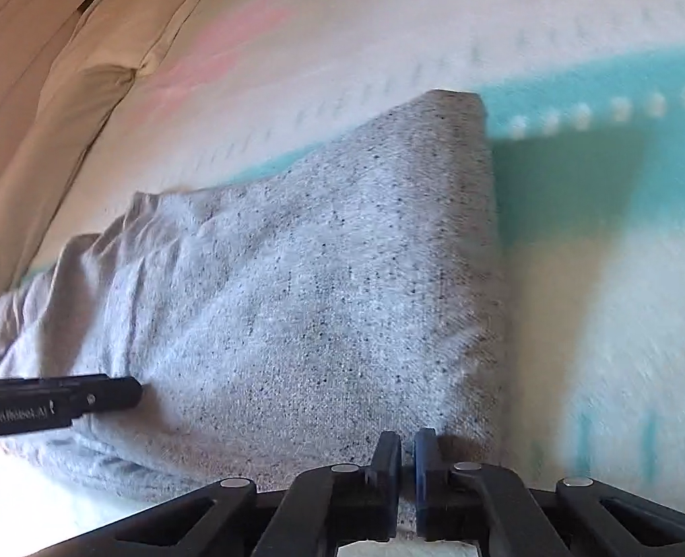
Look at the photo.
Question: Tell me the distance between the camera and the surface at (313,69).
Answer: 394 mm

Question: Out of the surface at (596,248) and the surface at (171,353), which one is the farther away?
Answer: The surface at (171,353)

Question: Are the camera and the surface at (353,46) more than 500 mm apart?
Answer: Nope

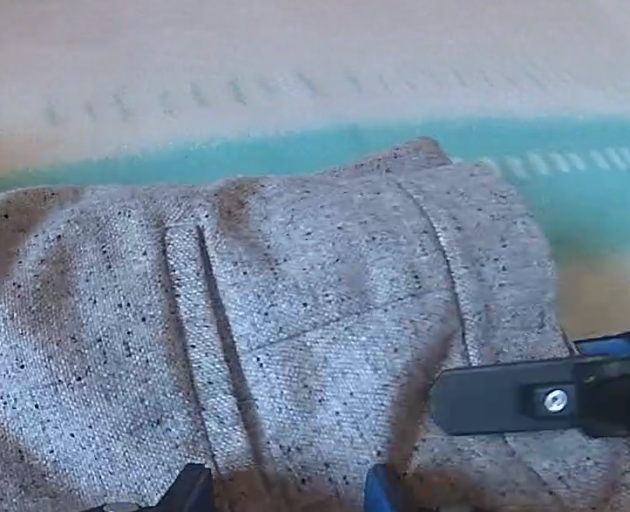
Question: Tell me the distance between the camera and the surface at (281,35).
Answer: 403 mm

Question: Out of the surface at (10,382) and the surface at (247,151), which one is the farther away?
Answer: The surface at (247,151)

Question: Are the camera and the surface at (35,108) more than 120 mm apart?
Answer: Yep

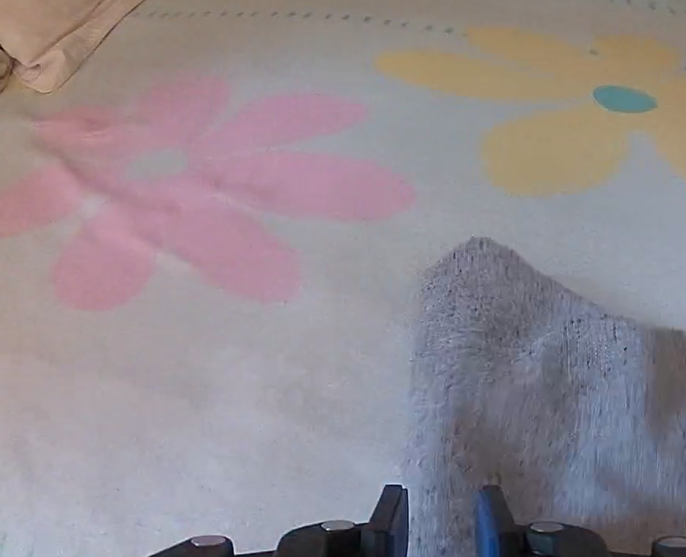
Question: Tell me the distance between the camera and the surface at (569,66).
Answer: 427 mm

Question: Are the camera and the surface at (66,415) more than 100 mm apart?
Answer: Yep

